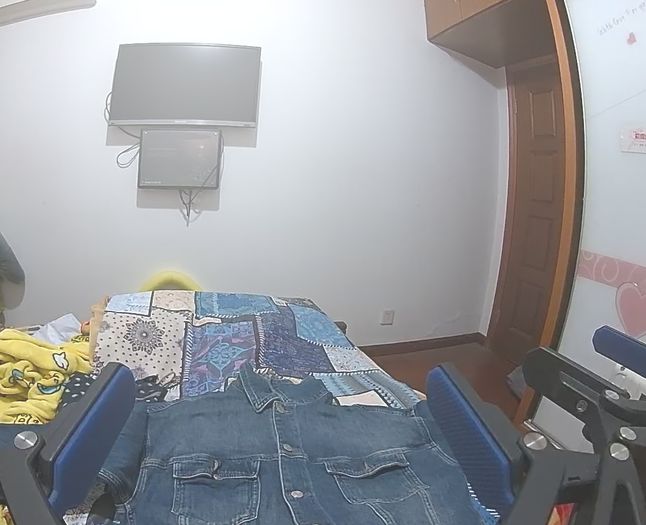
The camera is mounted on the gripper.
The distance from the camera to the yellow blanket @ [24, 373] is 18.5in.
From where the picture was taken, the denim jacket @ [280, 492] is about 15.5in away.
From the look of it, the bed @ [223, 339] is 34.0in from the camera.
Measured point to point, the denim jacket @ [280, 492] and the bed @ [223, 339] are 20.6in apart.
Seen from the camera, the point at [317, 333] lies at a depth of 41.5in.
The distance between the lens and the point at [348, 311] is 80.3in.
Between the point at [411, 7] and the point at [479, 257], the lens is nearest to the point at [411, 7].
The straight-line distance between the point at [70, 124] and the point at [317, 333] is 60.7in.
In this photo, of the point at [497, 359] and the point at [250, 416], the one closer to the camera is the point at [250, 416].
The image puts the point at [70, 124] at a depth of 51.3in.
